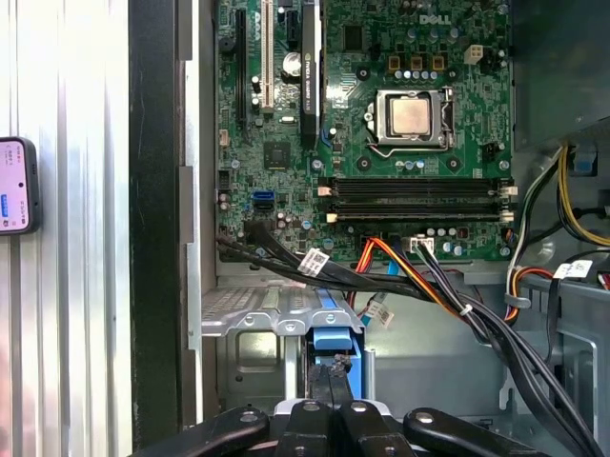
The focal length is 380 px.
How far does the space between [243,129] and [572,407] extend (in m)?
0.293

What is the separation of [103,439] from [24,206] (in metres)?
0.207

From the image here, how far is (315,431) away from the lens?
0.318 feet

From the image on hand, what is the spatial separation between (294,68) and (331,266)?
170 mm

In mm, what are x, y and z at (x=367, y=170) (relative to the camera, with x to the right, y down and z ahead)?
(51, -51, 311)

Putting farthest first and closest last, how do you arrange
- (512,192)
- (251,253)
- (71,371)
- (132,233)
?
(71,371) > (512,192) > (251,253) > (132,233)

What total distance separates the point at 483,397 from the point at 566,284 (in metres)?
0.145

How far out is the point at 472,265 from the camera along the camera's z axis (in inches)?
12.72

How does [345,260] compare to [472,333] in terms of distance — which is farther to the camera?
[472,333]

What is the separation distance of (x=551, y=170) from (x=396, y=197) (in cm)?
13.1

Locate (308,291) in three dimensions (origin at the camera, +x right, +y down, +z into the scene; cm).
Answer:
(0.2, 4.1, 26.2)

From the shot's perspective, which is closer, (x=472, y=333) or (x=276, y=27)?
(x=276, y=27)

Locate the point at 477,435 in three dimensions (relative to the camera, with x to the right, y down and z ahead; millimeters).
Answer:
(46, 54, 100)

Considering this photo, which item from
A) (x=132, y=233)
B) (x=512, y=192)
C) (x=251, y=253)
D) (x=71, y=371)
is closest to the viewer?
(x=132, y=233)

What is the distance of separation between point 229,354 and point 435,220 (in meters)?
0.206

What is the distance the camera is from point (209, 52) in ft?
0.945

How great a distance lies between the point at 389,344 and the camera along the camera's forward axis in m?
0.332

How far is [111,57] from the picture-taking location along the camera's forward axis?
12.60 inches

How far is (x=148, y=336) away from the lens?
14.9 cm

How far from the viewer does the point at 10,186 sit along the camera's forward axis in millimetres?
304

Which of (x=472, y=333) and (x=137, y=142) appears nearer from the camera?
(x=137, y=142)

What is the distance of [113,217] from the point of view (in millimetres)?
320

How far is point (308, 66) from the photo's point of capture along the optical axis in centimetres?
24.0
